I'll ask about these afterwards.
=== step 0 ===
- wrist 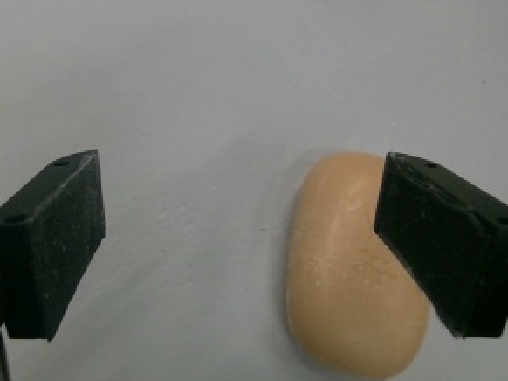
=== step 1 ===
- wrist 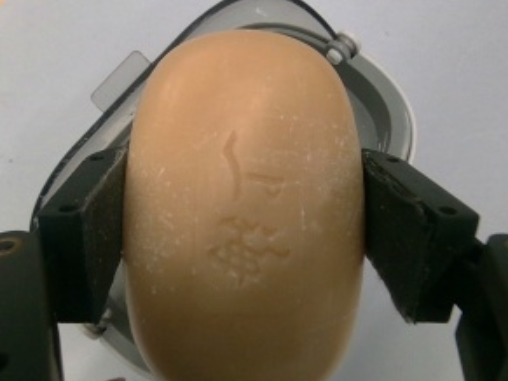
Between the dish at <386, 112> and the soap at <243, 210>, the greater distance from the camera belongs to the dish.
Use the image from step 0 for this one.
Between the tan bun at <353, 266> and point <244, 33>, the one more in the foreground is the tan bun at <353, 266>.
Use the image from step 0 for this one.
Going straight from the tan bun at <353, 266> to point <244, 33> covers 13.9 centimeters.
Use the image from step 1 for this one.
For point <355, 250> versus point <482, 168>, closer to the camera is point <355, 250>.
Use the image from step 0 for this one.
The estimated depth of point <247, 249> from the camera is 16.9 centimeters.
